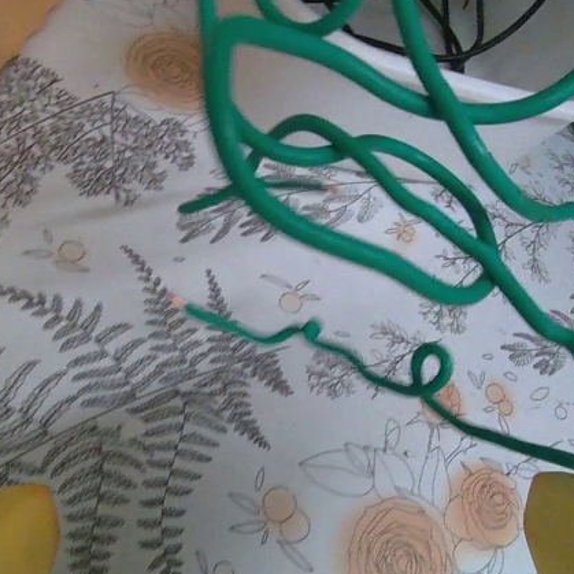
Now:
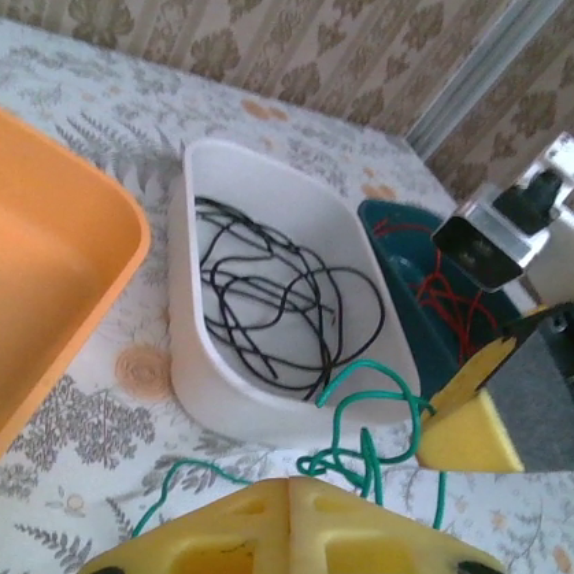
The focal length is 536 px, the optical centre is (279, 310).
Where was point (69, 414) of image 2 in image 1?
[54, 125]
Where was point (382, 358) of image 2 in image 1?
[557, 33]
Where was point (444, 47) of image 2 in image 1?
out of view
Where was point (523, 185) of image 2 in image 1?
moved
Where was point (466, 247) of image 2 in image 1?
moved
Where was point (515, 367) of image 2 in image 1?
out of view
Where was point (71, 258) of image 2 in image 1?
out of view
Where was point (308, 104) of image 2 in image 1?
out of view
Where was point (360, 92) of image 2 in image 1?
out of view
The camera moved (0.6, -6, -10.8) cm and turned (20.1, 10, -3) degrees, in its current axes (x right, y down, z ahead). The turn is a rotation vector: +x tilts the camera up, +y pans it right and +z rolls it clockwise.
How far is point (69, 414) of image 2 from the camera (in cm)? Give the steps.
Match in image 1: (54, 125)
Lens distortion: small
Without the rotation = (54, 125) rotated by (-20.1, -10, 3) degrees = (-42, 299)
Parallax in y = 299 - 414 = -115 px
Pixels from centre = 299 - 310 = -11 px
Depth = (focal length · move down - pixels from centre · move ahead) / parallax = (536 · (-6) - (-11) · (-10.8)) / (-115) = (-3216 - 118.8) / (-115) = -3334.8 / (-115) = 29.0 cm
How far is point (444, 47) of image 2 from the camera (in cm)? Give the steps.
Match in image 1: out of view, so can't triangulate
Depth by eye ≈ 78.6 cm
